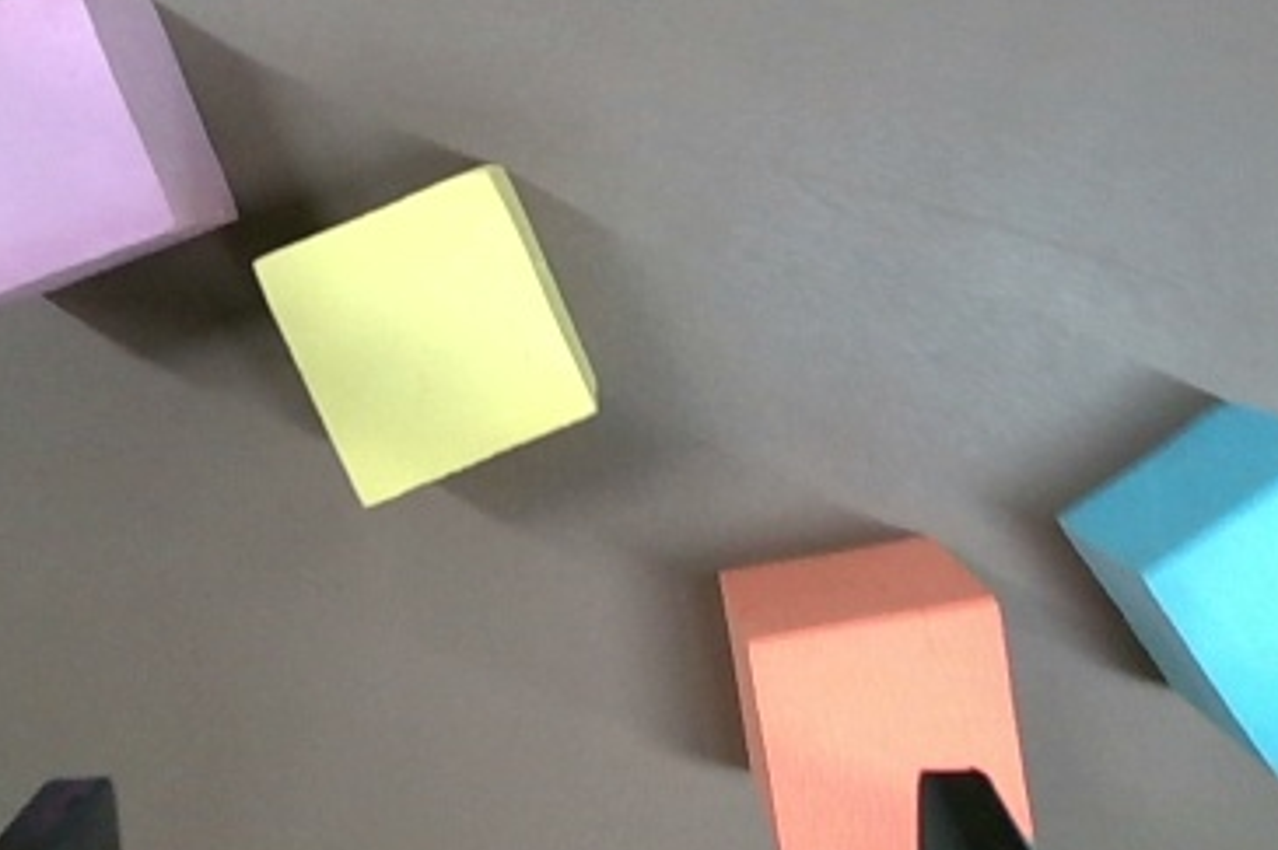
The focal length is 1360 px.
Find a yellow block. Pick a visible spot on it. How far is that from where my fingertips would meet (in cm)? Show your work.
Where the fingertips would meet: pixel (520, 789), depth ~ 16.4 cm
Yellow block: pixel (418, 309), depth ~ 30.8 cm
Ahead = object depth - fingertip depth = 30.8 - 16.4 = 14.4 cm
Right of the fingertips ~ -3.3 cm
Down from the fingertips ~ -5.7 cm
Total distance = sqrt(ahead**2 + right**2 + down**2) = sqrt(14.4**2 + (-3.3)**2 + (-5.7)**2) = 15.8 cm
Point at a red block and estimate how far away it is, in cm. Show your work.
Location: (870, 648)
Opposite edges: (748, 731), (1010, 684)
Span in the image = sqrt((1010 - 748)**2 + (731 - 684)**2) = 266 px
Physical span ~ 6.2 cm
Distance from the camera = focal length * physical span / span in the image = 1360 * 6.2 / 266 = 31.7 cm
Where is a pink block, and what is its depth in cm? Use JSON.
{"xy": [29, 131], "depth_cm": 30.3}
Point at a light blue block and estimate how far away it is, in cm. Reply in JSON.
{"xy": [1258, 561], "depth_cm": 31.8}
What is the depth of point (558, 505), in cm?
37.2
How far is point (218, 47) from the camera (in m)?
0.361
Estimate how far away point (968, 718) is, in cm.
31.5
